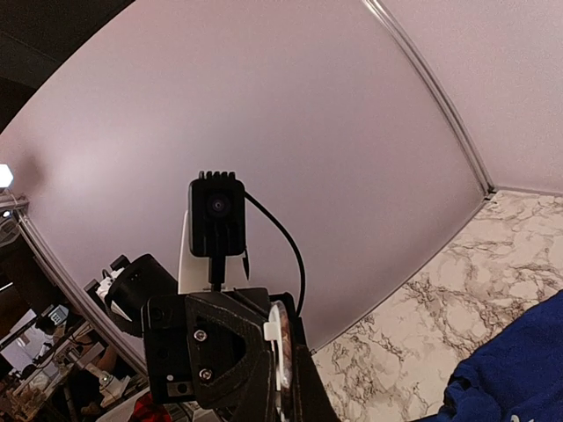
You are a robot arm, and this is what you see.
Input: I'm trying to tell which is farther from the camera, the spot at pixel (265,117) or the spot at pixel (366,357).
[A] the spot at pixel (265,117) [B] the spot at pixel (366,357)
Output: A
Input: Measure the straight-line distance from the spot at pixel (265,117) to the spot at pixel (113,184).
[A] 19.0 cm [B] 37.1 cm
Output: B
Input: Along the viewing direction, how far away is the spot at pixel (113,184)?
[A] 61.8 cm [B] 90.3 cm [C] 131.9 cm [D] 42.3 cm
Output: A
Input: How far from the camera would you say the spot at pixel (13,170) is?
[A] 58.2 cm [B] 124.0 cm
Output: A
